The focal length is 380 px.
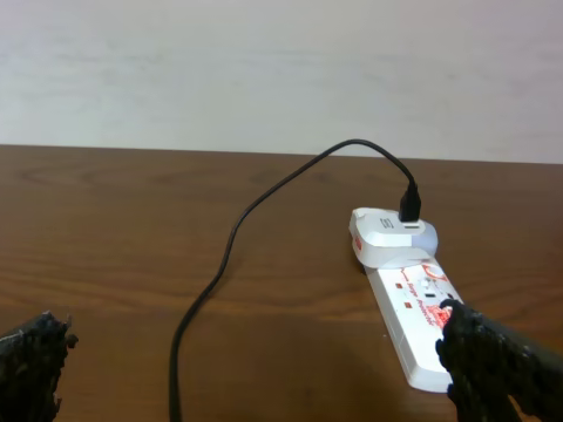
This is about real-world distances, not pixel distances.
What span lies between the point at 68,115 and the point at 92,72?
0.272 feet

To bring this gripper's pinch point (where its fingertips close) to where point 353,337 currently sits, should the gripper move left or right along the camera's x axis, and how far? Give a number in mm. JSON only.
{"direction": "right", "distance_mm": 66}

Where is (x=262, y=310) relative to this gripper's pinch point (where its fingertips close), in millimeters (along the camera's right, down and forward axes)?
(-8, 50, 230)

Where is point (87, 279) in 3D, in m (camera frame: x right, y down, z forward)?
(-0.182, 0.064, 0.340)

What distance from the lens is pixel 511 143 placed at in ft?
2.133

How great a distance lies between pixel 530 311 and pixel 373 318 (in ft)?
0.487

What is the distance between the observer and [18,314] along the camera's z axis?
29.8 centimetres

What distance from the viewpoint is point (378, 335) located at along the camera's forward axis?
31.2cm

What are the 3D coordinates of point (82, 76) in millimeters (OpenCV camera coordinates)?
(-296, -200, 536)

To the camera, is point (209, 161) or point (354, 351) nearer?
point (354, 351)

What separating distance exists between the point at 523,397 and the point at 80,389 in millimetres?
269

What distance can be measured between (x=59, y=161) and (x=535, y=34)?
0.714 m

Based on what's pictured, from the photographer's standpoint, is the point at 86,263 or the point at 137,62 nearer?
the point at 86,263

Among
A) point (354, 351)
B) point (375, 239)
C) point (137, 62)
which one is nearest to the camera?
point (354, 351)

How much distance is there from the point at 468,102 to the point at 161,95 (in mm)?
470

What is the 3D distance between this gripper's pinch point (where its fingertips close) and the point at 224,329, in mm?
222

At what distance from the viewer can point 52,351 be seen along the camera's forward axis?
86mm

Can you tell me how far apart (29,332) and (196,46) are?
1.718ft

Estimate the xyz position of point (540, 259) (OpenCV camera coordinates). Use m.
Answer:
(0.271, 0.051, 0.428)

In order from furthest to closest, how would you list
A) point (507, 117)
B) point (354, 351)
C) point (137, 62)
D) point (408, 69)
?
point (507, 117) → point (408, 69) → point (137, 62) → point (354, 351)

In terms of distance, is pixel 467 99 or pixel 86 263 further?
pixel 467 99

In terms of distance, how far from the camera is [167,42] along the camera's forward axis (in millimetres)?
523

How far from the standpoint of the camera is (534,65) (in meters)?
0.588

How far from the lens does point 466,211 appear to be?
0.501 meters

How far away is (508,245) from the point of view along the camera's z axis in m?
0.443

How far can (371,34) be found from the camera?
1.789 feet

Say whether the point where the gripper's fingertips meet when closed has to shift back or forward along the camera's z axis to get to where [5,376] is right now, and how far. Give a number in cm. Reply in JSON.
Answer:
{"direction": "back", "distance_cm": 2.6}
